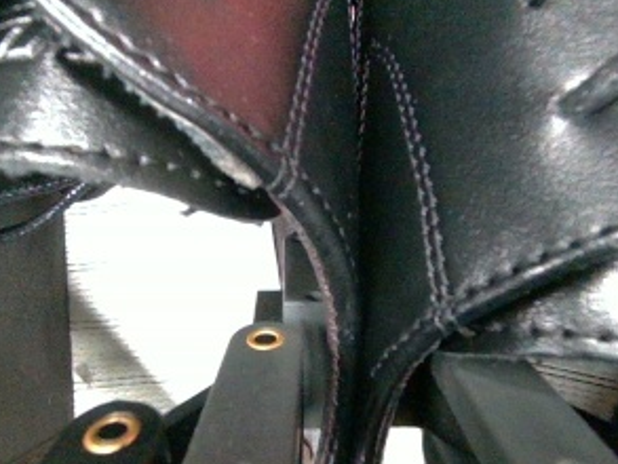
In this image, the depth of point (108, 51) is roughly 0.051 metres.
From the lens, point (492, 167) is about 0.066 metres away.
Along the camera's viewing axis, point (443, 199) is 0.068 metres out.
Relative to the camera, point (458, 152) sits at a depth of 0.070 metres.
